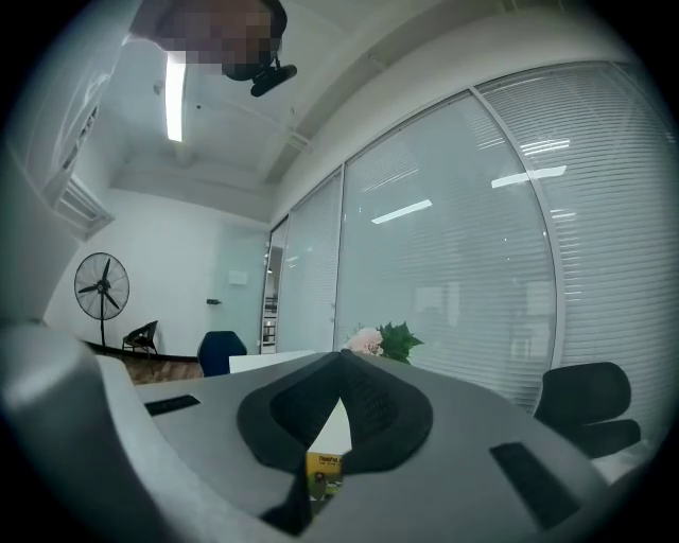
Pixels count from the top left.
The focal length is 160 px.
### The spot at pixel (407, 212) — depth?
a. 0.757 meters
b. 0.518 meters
a.

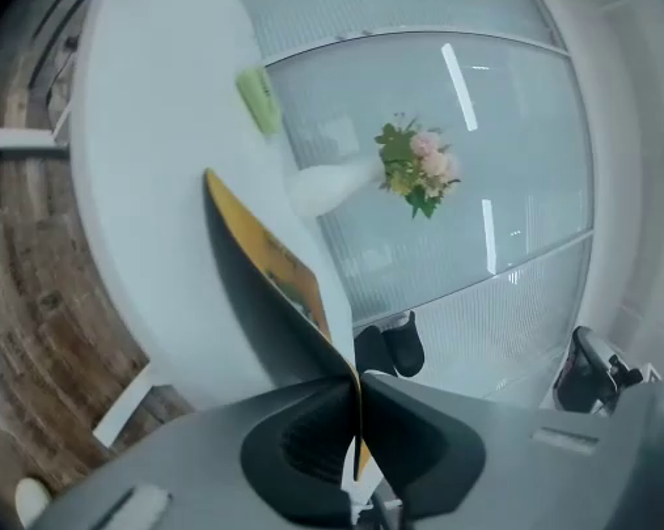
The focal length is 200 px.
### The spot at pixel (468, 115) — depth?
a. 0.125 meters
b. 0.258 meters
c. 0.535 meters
c.

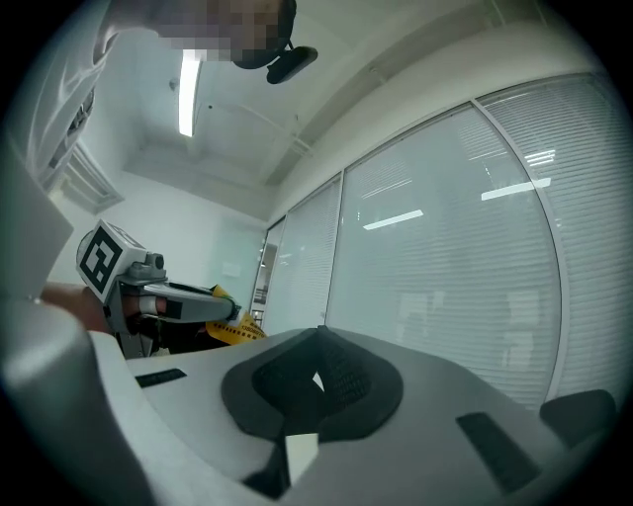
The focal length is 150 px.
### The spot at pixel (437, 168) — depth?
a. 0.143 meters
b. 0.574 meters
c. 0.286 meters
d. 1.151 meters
b.

